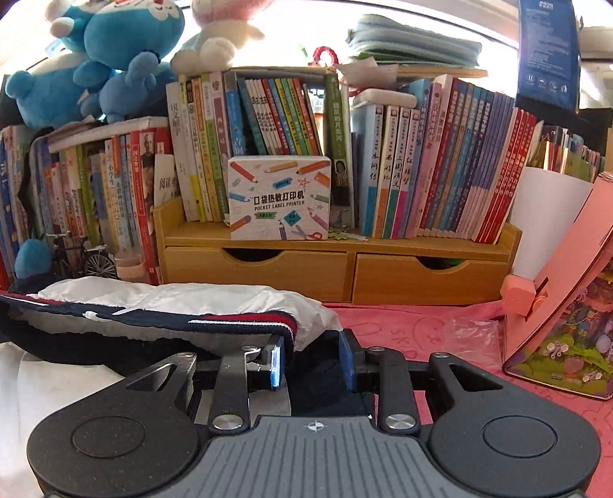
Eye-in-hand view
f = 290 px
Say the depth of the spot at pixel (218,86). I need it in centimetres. Close to 33.7 cm.
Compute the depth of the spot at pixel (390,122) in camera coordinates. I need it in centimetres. 31.4 cm, roughly.
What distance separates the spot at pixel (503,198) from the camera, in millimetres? 356 mm.
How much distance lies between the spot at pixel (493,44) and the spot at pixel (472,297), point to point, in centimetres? Close to 52.9 cm.
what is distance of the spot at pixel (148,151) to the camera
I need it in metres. Estimated at 0.316 m.
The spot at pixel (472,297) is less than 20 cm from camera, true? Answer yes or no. no
